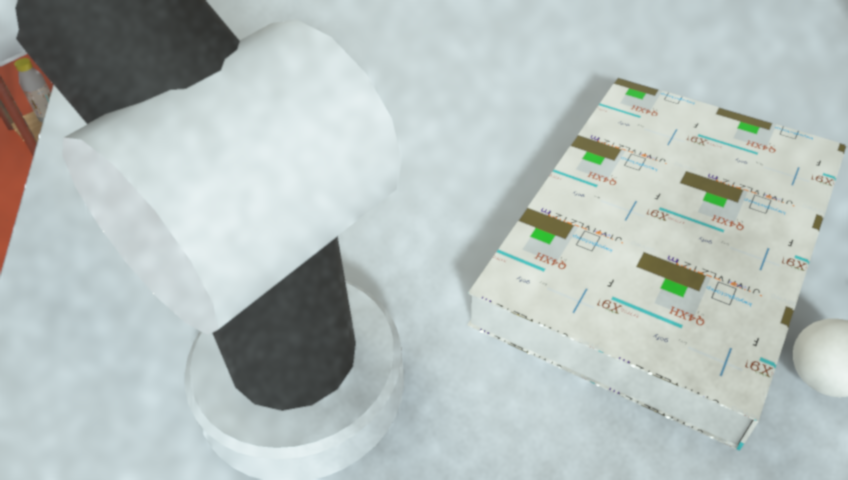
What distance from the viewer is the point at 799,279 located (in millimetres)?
425

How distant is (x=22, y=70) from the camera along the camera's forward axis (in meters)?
1.50

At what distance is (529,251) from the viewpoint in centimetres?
44.5

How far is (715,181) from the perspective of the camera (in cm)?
48.2

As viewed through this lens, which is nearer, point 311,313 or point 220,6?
point 311,313

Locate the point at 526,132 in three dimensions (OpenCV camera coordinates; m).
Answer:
(0.080, -0.084, 0.572)

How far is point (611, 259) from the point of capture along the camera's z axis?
1.440 ft

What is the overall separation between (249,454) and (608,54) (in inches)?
18.09

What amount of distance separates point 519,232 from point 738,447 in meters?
0.17

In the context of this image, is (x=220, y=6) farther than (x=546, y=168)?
Yes

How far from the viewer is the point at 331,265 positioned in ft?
1.07

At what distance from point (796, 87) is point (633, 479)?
387 mm

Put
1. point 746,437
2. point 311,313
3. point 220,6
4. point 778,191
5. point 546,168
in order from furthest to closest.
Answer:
point 220,6
point 546,168
point 778,191
point 746,437
point 311,313

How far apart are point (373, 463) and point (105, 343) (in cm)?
18.7

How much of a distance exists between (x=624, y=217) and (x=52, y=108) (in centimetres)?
47.2

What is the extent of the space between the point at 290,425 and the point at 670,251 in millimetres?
245

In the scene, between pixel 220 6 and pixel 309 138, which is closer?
pixel 309 138

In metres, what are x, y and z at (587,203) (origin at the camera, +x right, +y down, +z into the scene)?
(0.106, -0.024, 0.471)

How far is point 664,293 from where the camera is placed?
1.380 feet

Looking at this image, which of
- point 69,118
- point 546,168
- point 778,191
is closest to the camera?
point 778,191

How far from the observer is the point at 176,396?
42.2 centimetres

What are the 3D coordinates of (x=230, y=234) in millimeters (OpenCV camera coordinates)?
(-66, -2, 251)

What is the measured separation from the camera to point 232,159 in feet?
0.83
